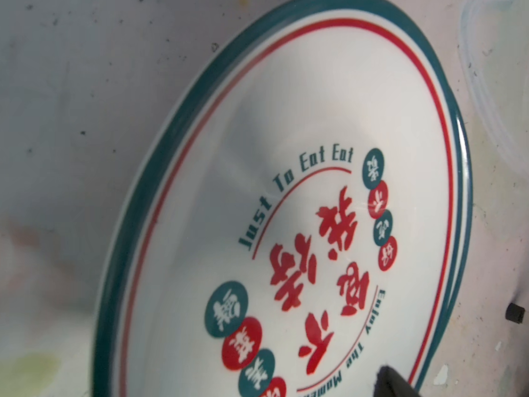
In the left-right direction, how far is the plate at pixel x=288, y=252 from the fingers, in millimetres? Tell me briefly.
14 mm to the right or so.
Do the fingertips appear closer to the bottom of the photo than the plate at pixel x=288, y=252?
Yes.
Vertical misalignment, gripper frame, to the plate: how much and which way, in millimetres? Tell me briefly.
Looks like 5 mm up.
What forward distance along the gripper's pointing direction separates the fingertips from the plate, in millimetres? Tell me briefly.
Looks like 49 mm.
